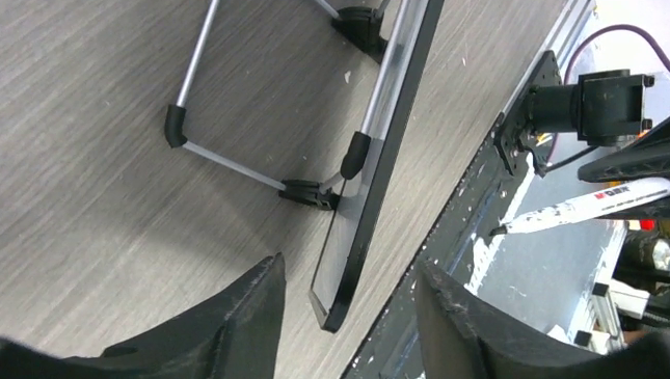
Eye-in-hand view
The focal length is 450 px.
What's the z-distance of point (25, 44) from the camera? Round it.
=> It's roughly 9 in from the lens.
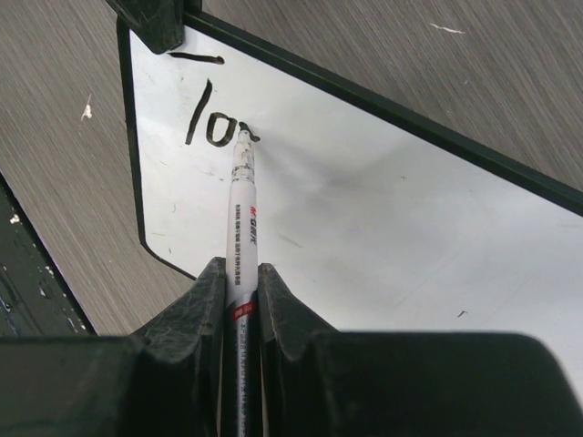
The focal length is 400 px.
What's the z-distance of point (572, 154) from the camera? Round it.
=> It's roughly 12 in from the lens.
